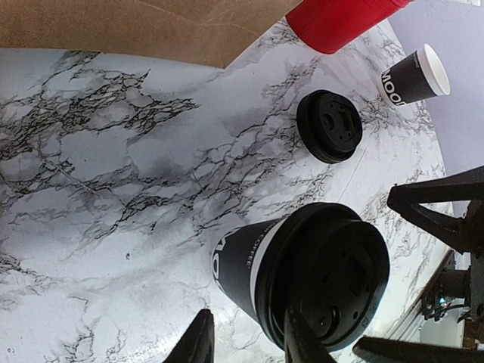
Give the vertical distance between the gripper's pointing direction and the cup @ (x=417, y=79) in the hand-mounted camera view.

up by 108 millimetres

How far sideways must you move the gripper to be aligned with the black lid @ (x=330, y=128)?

right by 91 millimetres

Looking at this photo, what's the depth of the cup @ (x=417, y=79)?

302 millimetres

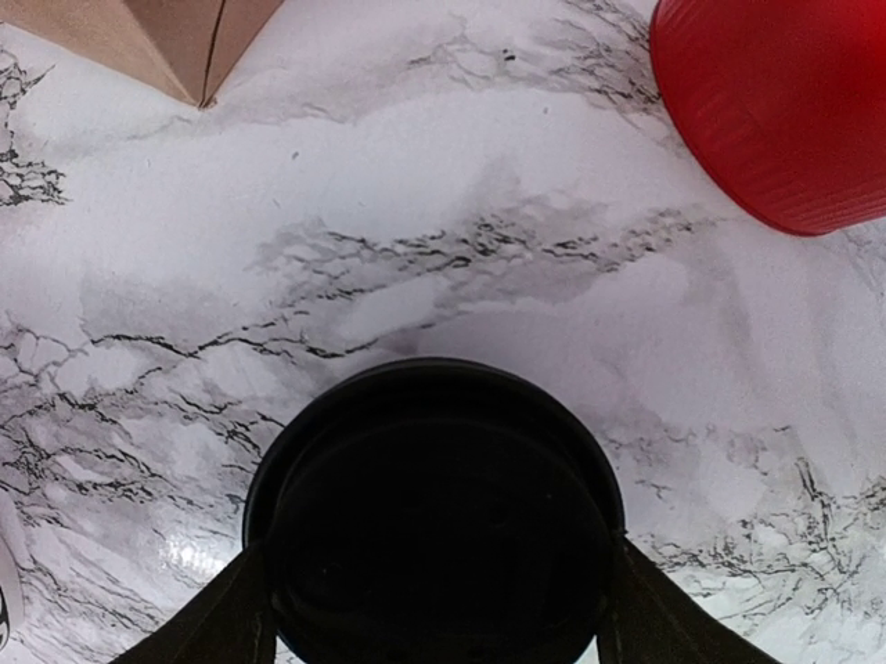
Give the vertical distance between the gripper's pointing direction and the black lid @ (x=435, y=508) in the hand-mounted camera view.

up by 20 millimetres

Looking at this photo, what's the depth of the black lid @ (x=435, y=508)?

85 millimetres

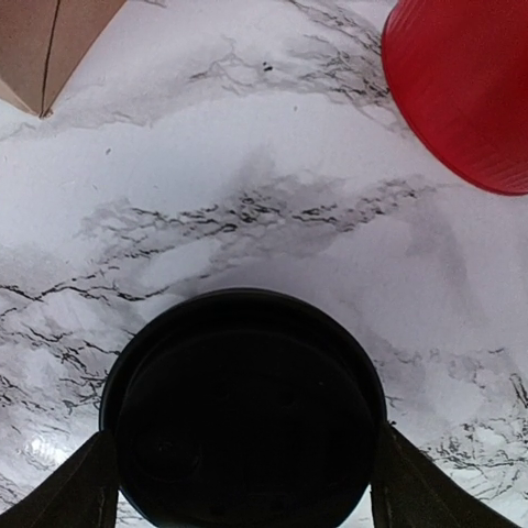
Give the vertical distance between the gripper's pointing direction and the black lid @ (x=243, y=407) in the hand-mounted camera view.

up by 16 millimetres

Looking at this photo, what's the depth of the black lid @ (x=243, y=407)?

89 millimetres

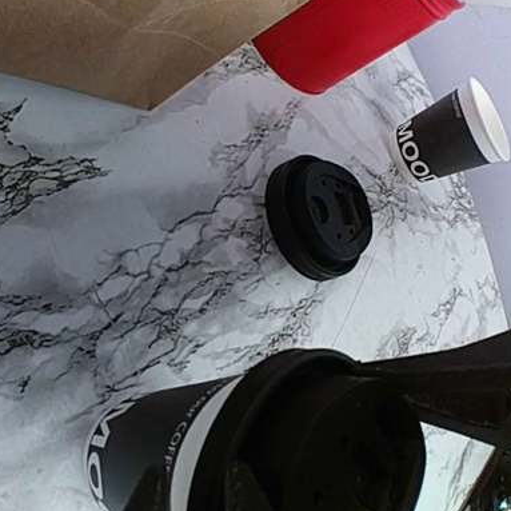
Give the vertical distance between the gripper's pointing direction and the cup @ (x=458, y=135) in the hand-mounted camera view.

up by 32 millimetres

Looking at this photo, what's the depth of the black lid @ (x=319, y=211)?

292 millimetres

